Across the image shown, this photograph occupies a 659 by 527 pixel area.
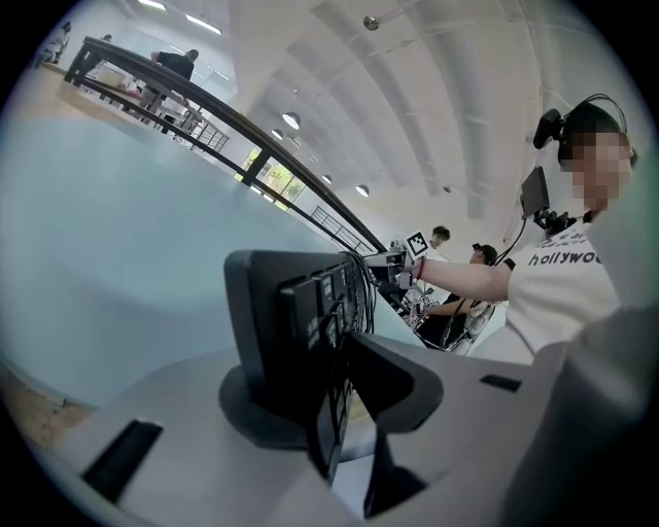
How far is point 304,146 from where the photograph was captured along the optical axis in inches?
223.65

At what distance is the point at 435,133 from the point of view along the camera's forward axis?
2336mm

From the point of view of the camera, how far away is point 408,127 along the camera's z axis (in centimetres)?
267.8

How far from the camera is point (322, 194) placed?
1025 millimetres

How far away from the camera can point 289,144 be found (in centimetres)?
562.4

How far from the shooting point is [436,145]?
2609mm

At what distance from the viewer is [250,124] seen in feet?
1.975
